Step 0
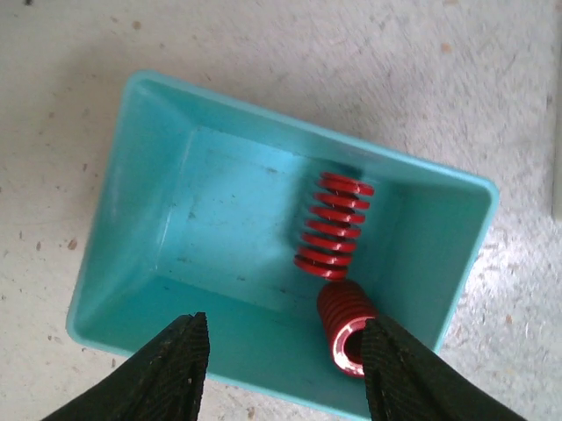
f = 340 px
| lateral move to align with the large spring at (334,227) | right: 22 mm |
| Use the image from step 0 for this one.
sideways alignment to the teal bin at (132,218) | left: 71 mm |
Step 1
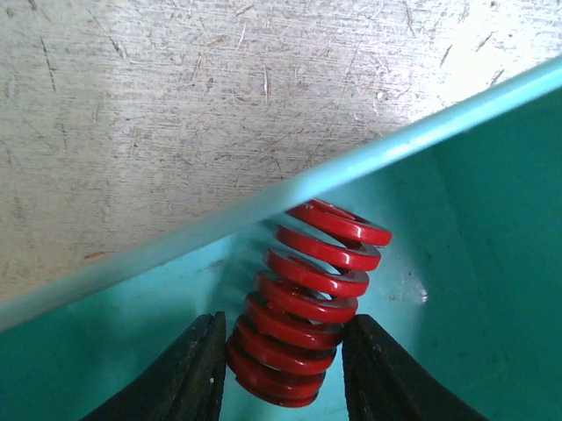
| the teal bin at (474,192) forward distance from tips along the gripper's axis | 18 mm |
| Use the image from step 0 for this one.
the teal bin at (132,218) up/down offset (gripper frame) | up: 4 mm |
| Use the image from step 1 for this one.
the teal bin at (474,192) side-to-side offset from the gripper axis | right: 52 mm |
